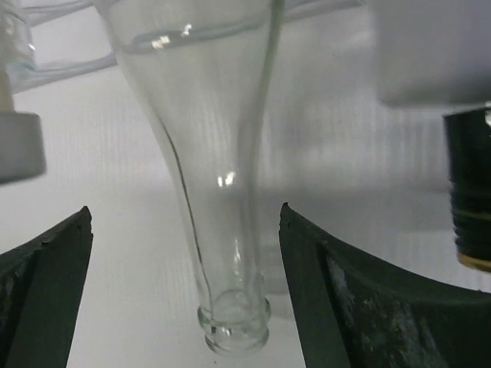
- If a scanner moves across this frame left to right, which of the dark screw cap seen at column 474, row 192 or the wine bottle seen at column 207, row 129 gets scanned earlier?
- the wine bottle
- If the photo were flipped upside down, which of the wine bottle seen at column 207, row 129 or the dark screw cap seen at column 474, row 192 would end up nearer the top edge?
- the dark screw cap
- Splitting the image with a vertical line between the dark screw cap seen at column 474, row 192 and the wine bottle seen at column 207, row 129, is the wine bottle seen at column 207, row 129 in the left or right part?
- left
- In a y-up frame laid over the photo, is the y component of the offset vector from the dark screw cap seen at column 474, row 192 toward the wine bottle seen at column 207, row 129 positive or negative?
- positive
